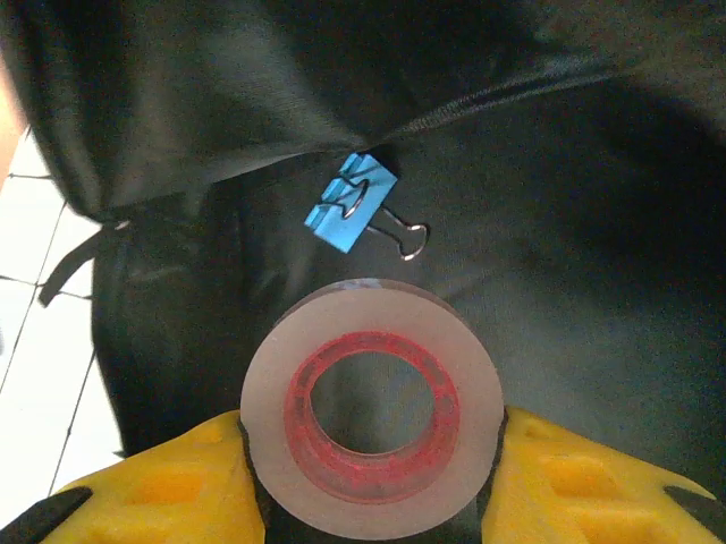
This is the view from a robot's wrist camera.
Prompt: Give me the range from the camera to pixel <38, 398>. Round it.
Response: 36 centimeters

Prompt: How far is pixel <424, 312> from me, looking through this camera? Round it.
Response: 8 centimeters

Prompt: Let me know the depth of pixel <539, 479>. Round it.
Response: 6 centimeters

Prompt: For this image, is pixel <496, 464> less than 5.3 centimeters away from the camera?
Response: No

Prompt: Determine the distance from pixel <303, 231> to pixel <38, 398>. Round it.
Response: 27 centimeters

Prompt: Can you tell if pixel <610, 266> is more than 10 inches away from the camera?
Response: No

